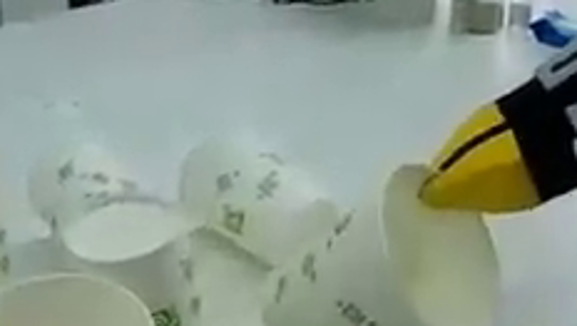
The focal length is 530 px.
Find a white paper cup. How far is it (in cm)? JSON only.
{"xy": [242, 187], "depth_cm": 30.0}
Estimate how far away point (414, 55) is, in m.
0.70
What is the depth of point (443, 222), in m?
0.21
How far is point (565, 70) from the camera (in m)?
0.20
